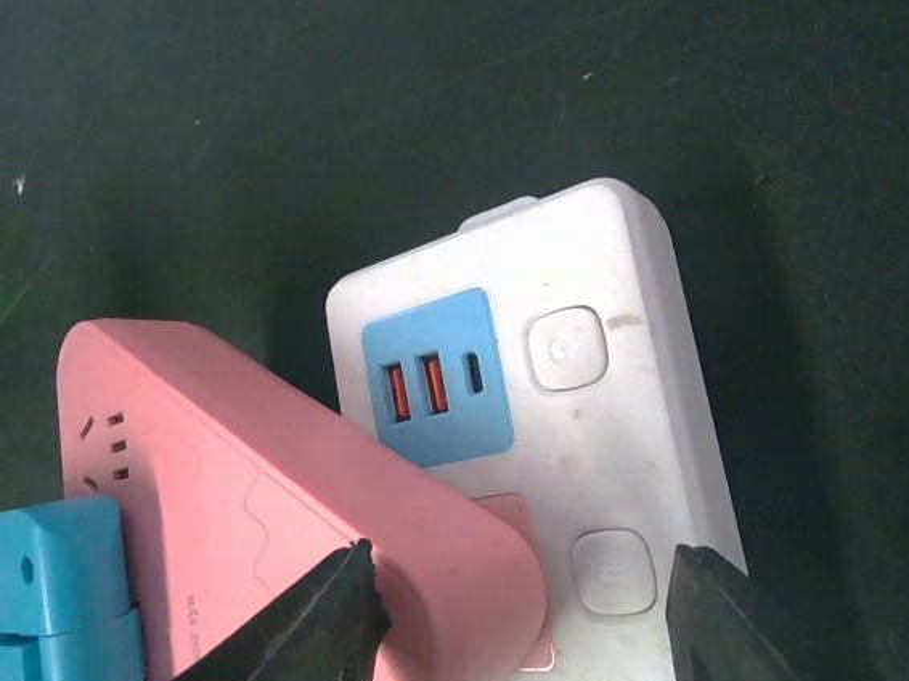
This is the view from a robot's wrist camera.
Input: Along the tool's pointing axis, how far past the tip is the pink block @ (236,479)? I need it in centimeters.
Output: About 2.6 centimeters
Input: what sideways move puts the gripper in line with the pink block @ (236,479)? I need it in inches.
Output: Left by 2.2 inches
